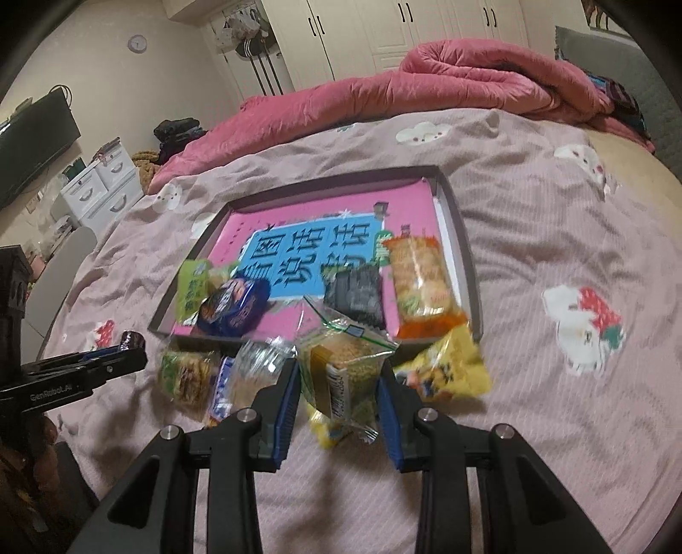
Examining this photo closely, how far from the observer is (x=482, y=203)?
0.23 m

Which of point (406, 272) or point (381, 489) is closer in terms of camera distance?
point (381, 489)

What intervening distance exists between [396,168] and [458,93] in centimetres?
47.7

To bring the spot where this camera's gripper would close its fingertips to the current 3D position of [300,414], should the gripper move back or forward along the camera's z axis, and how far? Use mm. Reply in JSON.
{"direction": "forward", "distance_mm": 40}

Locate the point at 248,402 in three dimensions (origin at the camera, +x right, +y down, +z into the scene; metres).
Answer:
(-0.055, 0.065, 0.146)

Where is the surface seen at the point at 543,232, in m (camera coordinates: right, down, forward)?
(0.189, -0.061, 0.181)

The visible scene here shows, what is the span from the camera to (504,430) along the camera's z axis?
64 millimetres

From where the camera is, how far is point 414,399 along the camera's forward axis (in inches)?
3.43

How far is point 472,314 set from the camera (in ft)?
0.52

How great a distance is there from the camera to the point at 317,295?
0.23 m

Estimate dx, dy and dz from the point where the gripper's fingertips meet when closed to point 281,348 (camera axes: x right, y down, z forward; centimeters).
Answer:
(-3.6, -0.5, 2.9)

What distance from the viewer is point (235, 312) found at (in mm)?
204

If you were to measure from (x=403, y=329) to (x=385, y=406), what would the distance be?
7.9cm

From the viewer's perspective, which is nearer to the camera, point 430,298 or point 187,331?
point 430,298

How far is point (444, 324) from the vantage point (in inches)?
6.08

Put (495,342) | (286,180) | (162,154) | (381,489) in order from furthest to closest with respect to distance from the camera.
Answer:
(162,154), (286,180), (495,342), (381,489)

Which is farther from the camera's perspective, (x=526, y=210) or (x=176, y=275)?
(x=176, y=275)

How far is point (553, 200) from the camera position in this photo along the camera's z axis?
0.20 meters

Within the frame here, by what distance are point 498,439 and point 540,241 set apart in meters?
0.20

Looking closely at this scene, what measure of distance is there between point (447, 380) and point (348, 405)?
0.06 metres

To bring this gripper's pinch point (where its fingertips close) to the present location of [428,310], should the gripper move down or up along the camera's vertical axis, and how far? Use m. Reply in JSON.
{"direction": "up", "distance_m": 0.028}

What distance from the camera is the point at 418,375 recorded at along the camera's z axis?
129mm

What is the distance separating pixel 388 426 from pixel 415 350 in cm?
7.1

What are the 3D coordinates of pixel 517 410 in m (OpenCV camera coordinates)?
(0.109, 0.068, 0.120)

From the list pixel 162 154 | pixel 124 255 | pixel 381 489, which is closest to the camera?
pixel 381 489

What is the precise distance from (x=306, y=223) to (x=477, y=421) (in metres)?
0.27

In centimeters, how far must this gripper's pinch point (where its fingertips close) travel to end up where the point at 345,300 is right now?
6.7
